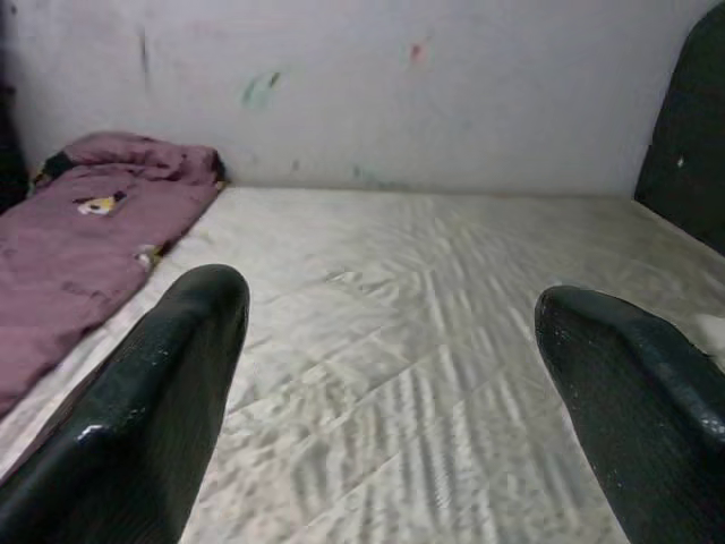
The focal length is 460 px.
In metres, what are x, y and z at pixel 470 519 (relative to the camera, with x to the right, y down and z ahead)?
(0.111, 0.261, 0.484)

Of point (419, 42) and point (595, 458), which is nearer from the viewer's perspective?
point (595, 458)

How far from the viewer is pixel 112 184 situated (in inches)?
48.21

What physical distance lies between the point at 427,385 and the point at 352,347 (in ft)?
0.450

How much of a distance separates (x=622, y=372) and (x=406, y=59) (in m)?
1.304

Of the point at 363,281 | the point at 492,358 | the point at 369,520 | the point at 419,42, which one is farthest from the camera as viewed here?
the point at 419,42

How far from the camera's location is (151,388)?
0.061 metres

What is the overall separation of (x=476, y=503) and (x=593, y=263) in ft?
2.293

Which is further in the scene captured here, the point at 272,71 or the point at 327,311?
the point at 272,71

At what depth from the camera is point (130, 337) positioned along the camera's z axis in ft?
0.230

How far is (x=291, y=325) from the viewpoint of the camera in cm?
77.4

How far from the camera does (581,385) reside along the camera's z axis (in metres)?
0.085

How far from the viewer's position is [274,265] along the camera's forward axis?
3.132 feet

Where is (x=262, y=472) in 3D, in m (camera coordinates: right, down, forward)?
(-0.118, 0.229, 0.526)

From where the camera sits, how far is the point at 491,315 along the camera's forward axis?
82.5cm

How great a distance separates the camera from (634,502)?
71 mm

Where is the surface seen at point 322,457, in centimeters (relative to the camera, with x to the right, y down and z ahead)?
(-5.1, 22.1, 54.7)

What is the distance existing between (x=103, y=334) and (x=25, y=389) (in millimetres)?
140

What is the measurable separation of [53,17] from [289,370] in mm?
1169

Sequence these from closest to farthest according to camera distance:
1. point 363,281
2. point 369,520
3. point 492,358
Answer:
point 369,520, point 492,358, point 363,281

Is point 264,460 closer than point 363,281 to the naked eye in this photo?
Yes

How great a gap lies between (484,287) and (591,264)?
11.53 inches

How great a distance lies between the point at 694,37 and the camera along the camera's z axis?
116.7 centimetres
